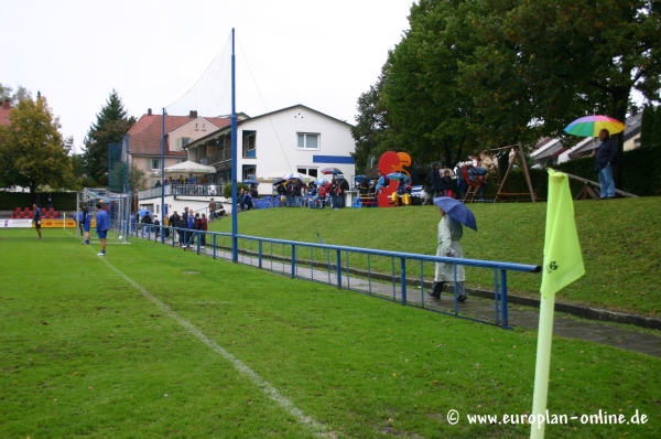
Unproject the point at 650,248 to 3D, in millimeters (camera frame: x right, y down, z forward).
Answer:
(6110, 557, 11734)

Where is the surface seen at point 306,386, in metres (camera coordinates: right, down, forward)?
(-0.22, 1.55, 5.72)

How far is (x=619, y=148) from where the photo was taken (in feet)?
68.3

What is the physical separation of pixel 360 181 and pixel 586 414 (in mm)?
32257

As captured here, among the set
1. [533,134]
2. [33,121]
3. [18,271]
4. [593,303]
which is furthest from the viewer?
[33,121]

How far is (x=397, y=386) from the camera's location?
5734 mm

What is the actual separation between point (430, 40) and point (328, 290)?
27.9m

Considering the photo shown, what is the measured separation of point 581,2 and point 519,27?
224 centimetres

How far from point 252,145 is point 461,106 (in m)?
24.5

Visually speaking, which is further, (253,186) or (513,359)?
(253,186)

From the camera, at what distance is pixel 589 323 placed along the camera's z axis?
970 centimetres

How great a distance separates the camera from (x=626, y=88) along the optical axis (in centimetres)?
2152

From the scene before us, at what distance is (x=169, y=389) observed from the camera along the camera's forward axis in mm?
5523

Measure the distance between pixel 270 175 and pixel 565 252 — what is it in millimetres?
52674

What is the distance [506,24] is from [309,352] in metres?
17.4

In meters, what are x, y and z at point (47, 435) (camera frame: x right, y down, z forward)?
(-2.05, 1.57, 4.47)

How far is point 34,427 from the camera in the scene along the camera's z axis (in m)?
4.61

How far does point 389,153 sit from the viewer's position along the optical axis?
30594 millimetres

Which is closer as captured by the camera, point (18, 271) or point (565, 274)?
point (565, 274)

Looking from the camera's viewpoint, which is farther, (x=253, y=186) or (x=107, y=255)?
(x=253, y=186)

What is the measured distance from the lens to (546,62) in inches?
812

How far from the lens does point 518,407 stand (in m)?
5.22

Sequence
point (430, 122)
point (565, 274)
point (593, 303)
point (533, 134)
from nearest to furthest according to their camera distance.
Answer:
1. point (565, 274)
2. point (593, 303)
3. point (533, 134)
4. point (430, 122)
